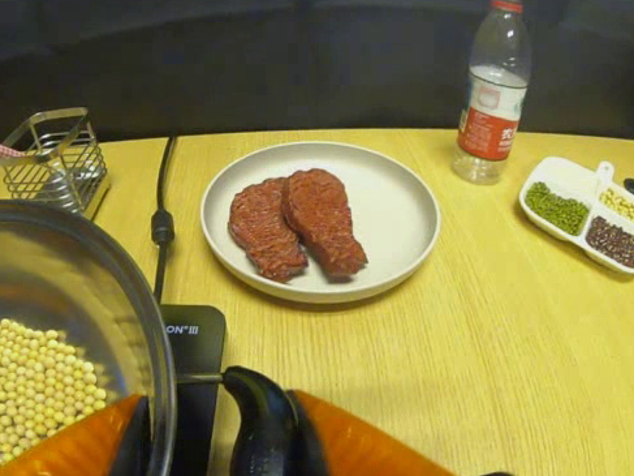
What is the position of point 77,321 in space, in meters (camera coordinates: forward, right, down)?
(0.180, -0.117, 0.049)

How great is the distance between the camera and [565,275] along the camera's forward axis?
33.2 centimetres

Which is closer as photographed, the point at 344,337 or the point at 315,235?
the point at 344,337

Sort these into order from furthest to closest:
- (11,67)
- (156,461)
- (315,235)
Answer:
(11,67) → (315,235) → (156,461)

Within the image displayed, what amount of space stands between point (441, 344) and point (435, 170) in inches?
9.48

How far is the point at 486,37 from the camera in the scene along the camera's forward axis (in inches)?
13.42

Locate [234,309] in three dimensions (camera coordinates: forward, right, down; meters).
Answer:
(0.298, -0.058, 0.060)

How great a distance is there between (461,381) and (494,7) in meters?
0.366

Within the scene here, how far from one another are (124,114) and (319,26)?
271mm

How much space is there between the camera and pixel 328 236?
32.9 cm

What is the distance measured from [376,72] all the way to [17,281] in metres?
0.453

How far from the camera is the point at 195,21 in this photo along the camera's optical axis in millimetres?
398

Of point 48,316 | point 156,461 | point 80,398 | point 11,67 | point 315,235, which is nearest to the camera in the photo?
point 156,461

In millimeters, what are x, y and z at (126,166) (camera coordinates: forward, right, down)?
(431, -212, -93)

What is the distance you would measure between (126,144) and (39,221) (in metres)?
0.341

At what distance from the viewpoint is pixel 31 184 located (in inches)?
12.80

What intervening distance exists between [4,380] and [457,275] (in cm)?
32.7

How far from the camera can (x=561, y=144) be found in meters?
0.515

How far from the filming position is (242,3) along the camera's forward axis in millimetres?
393

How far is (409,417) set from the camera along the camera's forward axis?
241 millimetres

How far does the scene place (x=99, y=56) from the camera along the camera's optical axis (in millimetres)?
401

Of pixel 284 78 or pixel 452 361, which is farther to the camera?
pixel 284 78

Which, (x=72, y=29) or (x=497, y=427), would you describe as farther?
(x=72, y=29)
